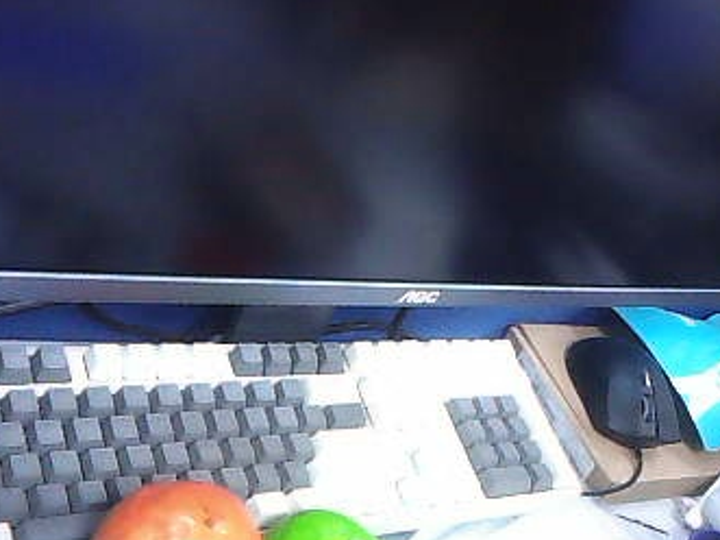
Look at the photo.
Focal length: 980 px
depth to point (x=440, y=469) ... 618 millimeters.
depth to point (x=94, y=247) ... 411 millimeters.
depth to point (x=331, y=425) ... 604 millimeters.
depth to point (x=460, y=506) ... 605 millimeters.
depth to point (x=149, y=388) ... 570 millimeters.
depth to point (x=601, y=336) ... 820 millimeters.
